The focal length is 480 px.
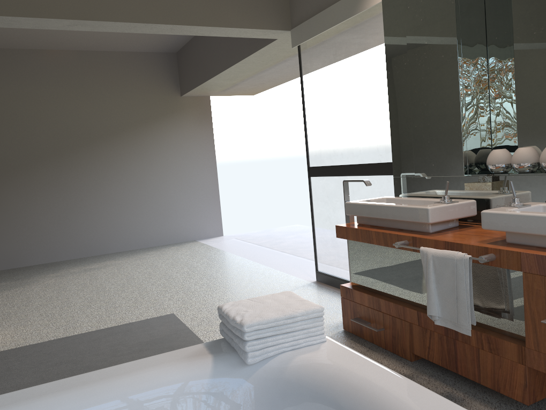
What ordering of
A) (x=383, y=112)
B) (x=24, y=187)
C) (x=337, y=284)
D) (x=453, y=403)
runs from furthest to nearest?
1. (x=24, y=187)
2. (x=383, y=112)
3. (x=337, y=284)
4. (x=453, y=403)

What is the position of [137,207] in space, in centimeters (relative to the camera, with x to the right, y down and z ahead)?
(-208, 3, 731)

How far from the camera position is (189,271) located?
17.8 feet

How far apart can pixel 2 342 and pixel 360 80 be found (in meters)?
4.78

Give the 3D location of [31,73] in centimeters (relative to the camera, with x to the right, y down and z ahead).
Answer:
(-335, -183, 659)

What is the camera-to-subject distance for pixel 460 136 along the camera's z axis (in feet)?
8.81

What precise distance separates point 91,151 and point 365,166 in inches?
188

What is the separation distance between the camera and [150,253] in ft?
22.6

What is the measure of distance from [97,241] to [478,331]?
19.8ft

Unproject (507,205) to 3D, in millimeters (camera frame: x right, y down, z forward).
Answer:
(1088, 2, 2208)

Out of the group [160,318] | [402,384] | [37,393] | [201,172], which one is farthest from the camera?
[201,172]

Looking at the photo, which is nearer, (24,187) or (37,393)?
(37,393)

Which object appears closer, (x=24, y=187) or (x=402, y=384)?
(x=402, y=384)

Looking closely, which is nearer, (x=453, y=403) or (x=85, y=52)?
(x=453, y=403)

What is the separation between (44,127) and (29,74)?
75 cm

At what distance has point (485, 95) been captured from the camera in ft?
9.00

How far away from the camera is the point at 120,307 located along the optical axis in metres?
4.19

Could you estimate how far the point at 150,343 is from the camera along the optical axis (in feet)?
10.7

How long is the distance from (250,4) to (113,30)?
3.82 ft

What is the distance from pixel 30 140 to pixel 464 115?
19.6 ft

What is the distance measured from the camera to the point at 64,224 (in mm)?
6857

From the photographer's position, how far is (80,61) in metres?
6.86

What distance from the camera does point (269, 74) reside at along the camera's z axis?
246 inches
